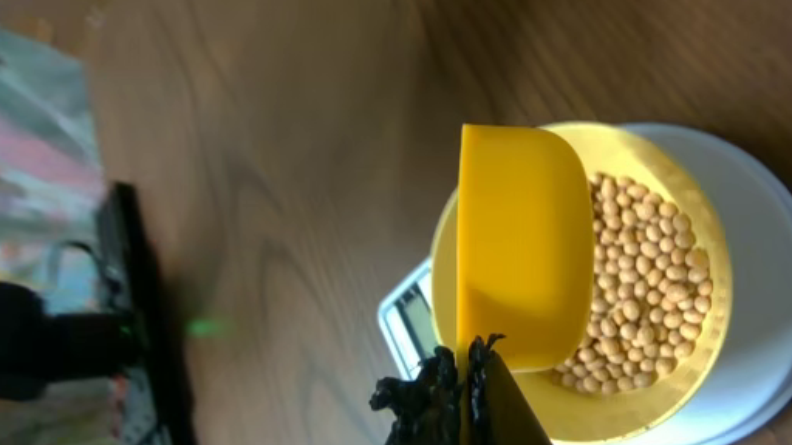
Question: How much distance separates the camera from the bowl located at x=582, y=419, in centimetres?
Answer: About 19.2 centimetres.

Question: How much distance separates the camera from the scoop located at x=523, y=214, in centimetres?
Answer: About 11.4 centimetres.

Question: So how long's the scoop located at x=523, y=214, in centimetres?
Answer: About 5.8 centimetres.

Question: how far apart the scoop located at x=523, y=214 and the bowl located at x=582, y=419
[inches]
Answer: About 4.6 inches.

